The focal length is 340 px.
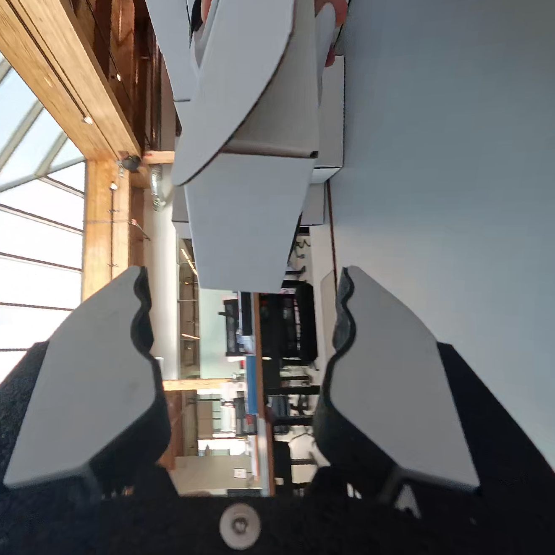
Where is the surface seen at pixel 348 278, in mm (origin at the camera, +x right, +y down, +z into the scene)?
(22, 1, 117)

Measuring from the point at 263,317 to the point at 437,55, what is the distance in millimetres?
1755

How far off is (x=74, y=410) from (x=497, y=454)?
8.2 cm

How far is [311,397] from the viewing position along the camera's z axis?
423.1 centimetres

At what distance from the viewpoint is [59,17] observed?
3.954 metres

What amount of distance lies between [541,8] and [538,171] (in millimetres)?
82

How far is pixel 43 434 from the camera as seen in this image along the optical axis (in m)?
0.059

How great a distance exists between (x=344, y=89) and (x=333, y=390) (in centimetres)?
53.4

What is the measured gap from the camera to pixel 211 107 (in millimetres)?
128

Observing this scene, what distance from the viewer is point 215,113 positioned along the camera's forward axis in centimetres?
12.5

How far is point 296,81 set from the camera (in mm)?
137

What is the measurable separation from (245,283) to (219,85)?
0.112m

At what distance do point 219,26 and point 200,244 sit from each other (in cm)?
9.7

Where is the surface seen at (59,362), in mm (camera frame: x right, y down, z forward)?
(-53, 21, 75)

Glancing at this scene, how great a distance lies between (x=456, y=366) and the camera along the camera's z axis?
0.085 meters

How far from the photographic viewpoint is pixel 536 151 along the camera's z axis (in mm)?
196

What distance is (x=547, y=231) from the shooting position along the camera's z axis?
7.46 inches

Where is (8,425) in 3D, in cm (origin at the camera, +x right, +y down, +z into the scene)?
(-5.3, 2.9, 6.0)
